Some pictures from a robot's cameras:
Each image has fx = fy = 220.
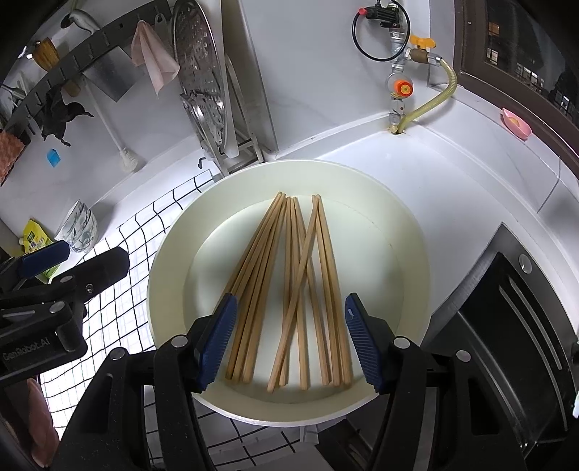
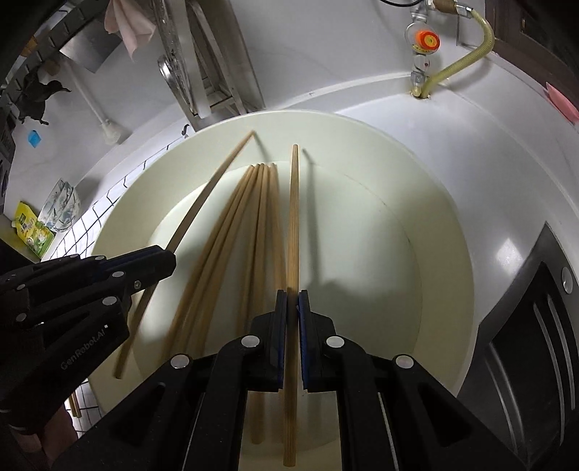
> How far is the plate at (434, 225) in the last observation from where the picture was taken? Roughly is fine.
118 millimeters
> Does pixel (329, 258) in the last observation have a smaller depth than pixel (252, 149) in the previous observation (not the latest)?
yes
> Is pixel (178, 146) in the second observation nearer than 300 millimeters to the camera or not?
yes
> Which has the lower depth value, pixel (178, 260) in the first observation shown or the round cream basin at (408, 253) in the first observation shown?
the round cream basin at (408, 253) in the first observation shown
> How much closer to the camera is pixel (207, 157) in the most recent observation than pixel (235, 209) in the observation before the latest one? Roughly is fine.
101 millimeters
